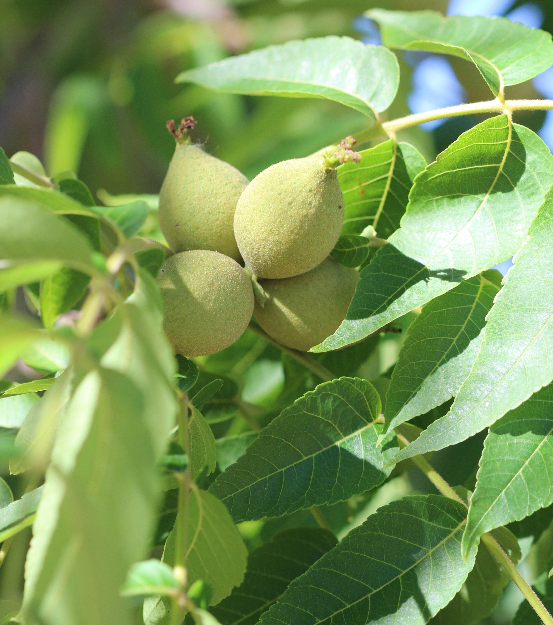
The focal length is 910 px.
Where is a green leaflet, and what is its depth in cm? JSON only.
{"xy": [309, 74], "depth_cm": 34.7}
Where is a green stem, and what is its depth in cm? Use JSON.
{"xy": [296, 355], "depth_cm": 32.8}
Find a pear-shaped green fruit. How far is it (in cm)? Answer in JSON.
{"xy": [289, 217], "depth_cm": 29.0}
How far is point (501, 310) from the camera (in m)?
0.267
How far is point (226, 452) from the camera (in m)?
0.351
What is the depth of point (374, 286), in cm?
28.6
